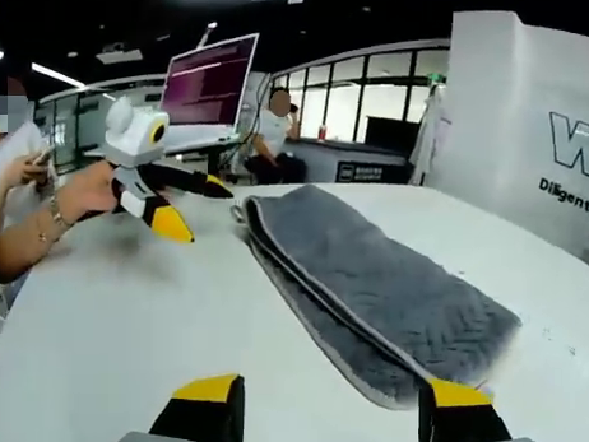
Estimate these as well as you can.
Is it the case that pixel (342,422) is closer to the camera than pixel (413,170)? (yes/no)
Yes.
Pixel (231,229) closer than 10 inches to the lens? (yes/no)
No.
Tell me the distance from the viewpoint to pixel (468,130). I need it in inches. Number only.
78.5
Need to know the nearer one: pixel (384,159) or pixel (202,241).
pixel (202,241)
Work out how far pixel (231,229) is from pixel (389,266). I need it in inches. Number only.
10.0
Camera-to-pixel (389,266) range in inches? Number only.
10.9
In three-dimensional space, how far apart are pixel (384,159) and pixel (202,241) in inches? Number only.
88.5
